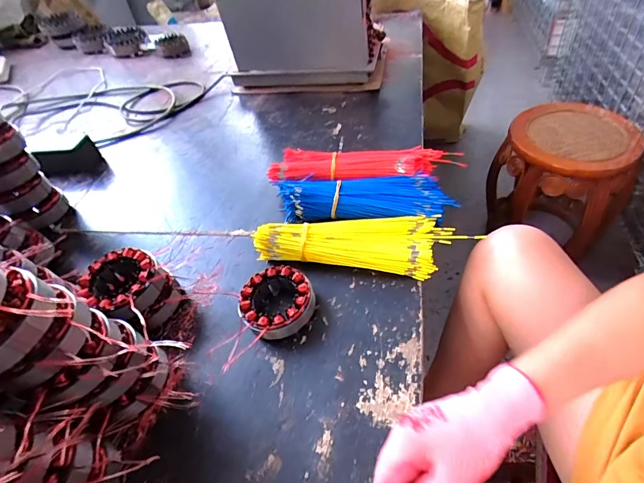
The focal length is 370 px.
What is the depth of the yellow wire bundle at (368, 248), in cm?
51.2
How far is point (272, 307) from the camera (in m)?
0.441
